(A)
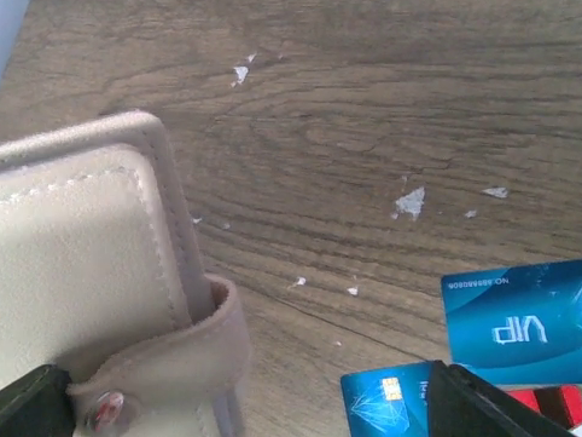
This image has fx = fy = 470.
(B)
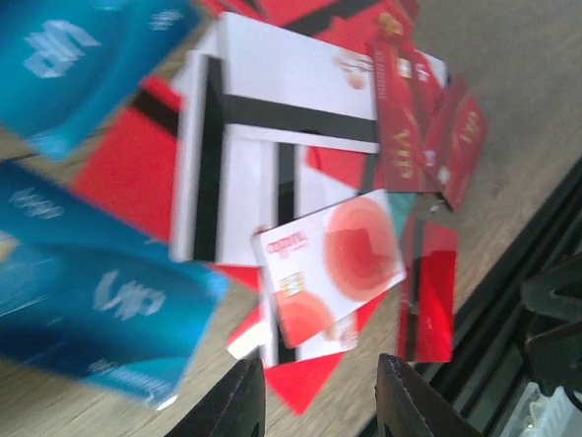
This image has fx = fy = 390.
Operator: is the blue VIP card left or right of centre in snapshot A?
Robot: Right
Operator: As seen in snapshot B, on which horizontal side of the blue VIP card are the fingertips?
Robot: Right
